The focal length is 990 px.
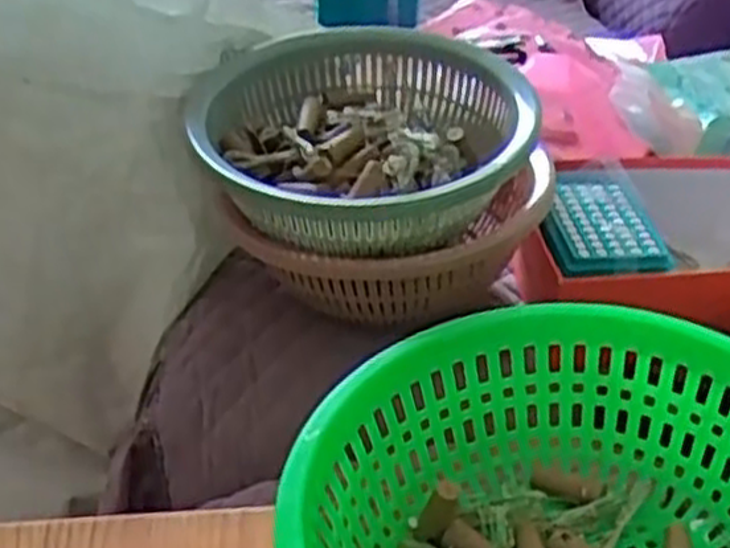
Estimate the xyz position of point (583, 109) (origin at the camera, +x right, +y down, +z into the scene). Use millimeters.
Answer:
(251, -189, 1126)

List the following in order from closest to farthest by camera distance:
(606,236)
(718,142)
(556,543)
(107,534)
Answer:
1. (107,534)
2. (556,543)
3. (606,236)
4. (718,142)

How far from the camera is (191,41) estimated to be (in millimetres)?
820

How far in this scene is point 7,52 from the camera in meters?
0.744

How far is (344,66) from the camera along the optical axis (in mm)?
896

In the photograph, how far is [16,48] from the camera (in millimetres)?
746

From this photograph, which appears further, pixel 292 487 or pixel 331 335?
pixel 331 335

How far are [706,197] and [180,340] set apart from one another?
20.02 inches

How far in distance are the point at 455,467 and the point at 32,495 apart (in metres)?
0.562

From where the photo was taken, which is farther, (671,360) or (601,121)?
(601,121)

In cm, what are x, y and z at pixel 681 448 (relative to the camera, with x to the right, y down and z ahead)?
(20.9, 11.5, 64.4)

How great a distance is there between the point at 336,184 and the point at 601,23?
3.000 ft

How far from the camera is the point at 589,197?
0.836 metres

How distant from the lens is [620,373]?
0.650 metres

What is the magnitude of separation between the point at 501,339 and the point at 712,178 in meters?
0.388

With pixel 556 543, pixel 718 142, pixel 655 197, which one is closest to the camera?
pixel 556 543

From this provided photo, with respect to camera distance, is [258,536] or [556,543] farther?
[556,543]

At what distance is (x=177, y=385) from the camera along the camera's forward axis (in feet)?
2.676

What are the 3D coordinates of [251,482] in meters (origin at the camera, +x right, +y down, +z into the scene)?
(-0.087, 0.161, 0.764)

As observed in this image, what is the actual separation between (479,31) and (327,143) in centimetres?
48.9

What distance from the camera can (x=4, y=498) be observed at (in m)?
1.041

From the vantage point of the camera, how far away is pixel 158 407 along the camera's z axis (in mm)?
800

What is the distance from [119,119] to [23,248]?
0.469 feet
